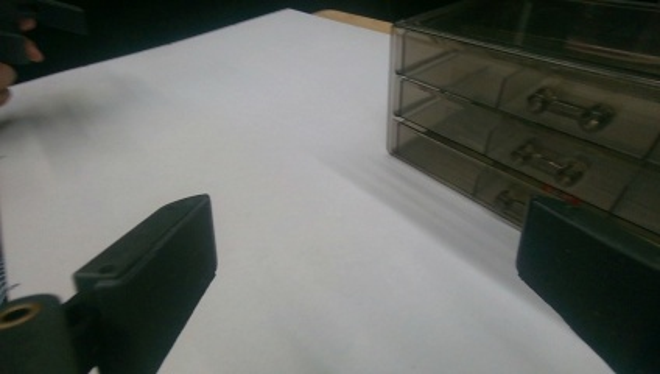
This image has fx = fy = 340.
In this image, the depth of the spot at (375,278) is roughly 20 centimeters.
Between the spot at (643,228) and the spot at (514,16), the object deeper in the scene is the spot at (514,16).
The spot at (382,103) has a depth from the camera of 35 centimeters.
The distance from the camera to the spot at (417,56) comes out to 22 centimeters.
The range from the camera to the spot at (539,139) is 18 centimeters.
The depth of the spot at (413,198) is 24 centimeters.
